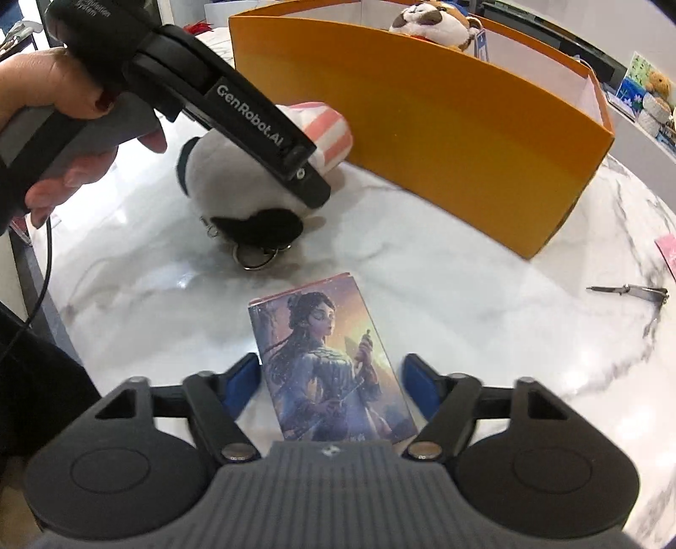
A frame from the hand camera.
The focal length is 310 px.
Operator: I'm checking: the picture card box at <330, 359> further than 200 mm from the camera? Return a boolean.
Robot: False
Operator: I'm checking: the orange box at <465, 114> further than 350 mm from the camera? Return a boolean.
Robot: False
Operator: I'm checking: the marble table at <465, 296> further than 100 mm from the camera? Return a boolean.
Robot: True
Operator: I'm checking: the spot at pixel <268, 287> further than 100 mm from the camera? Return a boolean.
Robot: True
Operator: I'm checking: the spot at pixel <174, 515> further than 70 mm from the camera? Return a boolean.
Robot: False
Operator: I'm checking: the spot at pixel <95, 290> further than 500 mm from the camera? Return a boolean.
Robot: False
